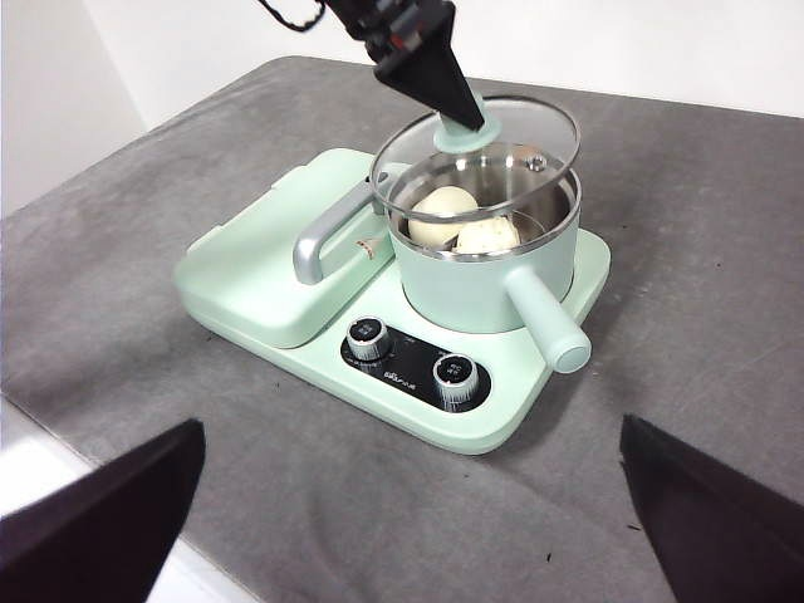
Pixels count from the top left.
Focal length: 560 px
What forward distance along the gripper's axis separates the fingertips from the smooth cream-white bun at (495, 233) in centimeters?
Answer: 31 centimeters
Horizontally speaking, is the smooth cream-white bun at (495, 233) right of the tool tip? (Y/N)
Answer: Y
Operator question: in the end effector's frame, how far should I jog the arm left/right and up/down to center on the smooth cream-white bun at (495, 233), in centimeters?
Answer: right: 6 centimeters, down: 4 centimeters
